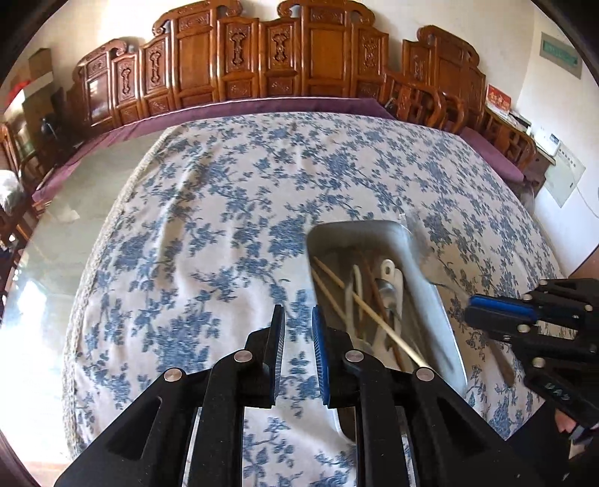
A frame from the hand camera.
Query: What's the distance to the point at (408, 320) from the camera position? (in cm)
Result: 23.2
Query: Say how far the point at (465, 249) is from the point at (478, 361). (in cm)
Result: 18.0
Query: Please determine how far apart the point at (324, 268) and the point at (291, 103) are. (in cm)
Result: 100.8
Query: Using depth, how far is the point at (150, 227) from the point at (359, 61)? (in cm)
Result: 130.4
